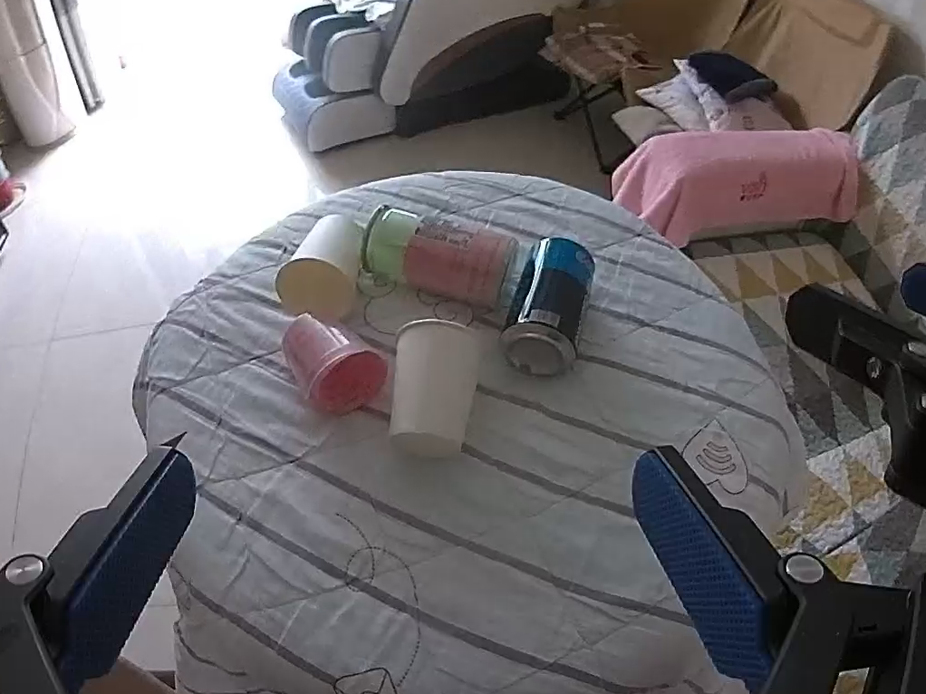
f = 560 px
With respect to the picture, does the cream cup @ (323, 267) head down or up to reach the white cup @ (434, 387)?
down
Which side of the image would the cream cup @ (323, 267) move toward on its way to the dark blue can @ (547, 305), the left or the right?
right
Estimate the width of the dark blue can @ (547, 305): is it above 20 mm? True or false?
true
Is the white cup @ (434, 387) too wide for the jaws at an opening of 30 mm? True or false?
true
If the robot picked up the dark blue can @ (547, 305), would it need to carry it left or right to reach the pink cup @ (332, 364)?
left
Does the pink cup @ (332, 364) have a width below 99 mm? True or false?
true
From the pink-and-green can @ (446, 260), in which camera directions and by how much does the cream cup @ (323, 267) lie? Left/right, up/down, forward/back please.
102 mm to the left, 7 mm down, 17 mm back
